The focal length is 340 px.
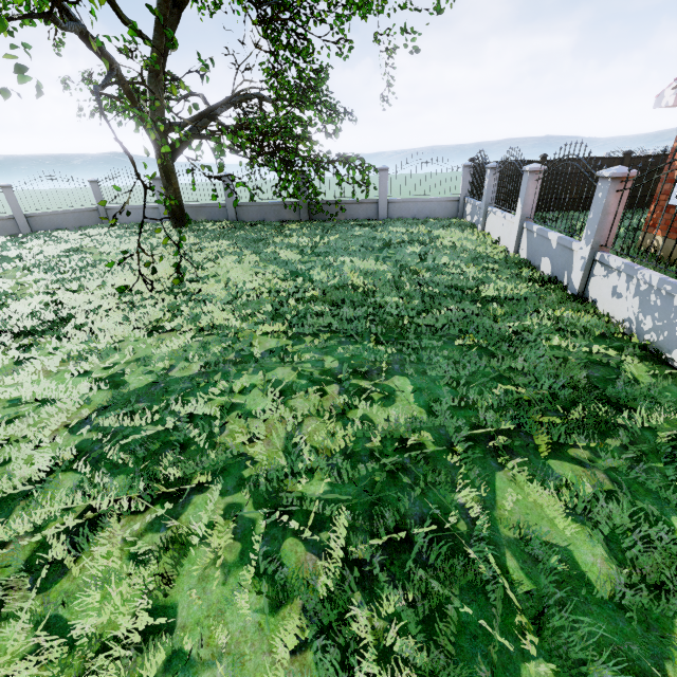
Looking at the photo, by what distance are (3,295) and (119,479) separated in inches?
327

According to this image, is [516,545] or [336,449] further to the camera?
[336,449]

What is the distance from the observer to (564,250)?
7.30 meters

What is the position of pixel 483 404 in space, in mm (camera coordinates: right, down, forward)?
(1744, 793, 4059)

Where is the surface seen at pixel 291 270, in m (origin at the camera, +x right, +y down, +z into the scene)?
(-1.30, -1.89, 9.36)

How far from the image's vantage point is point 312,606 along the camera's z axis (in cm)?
234

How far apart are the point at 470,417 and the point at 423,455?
3.06 ft

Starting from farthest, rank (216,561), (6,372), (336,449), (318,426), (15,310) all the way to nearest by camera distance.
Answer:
(15,310) → (6,372) → (318,426) → (336,449) → (216,561)

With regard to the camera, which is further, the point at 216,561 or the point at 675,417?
the point at 675,417

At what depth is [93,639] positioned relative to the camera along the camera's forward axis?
226 cm

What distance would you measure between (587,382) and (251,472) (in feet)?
13.5

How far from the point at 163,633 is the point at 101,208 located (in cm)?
2184

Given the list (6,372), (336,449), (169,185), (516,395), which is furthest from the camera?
(169,185)

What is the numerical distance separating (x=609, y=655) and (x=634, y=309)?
16.6ft

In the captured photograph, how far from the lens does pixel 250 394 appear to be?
14.7 ft

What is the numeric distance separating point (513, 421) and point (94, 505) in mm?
4283

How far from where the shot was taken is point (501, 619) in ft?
7.40

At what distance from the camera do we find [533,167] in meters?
8.58

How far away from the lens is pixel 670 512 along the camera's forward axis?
2811 millimetres

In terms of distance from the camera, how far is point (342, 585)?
8.06 ft

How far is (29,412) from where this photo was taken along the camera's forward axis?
435 cm

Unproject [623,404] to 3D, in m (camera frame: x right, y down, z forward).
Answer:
(3.36, 0.78, 3.99)

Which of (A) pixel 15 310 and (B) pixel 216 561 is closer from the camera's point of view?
(B) pixel 216 561
